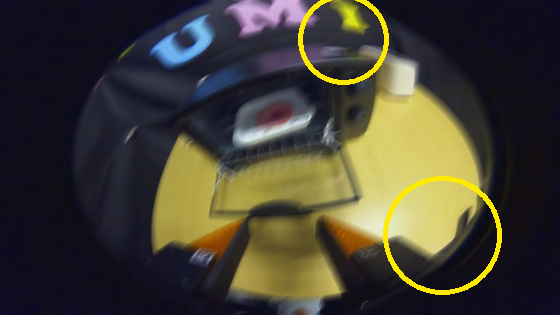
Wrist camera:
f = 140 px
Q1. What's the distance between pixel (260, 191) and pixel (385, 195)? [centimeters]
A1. 21.1

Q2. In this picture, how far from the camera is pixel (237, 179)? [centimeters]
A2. 27.1

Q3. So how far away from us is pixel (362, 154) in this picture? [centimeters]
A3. 21.9

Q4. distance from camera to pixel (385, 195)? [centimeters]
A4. 16.6

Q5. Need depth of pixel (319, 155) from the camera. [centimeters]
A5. 24.0

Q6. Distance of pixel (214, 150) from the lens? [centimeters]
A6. 24.0

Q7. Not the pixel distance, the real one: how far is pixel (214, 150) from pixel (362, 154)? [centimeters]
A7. 26.8

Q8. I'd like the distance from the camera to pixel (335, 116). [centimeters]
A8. 18.0

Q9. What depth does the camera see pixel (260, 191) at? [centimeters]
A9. 24.1

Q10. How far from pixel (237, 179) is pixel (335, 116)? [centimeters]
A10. 22.1

